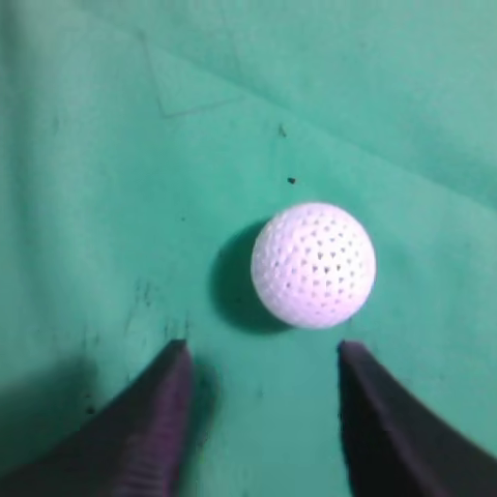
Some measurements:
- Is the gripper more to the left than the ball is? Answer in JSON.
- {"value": true}
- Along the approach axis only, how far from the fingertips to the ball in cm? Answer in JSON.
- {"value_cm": 3.2}
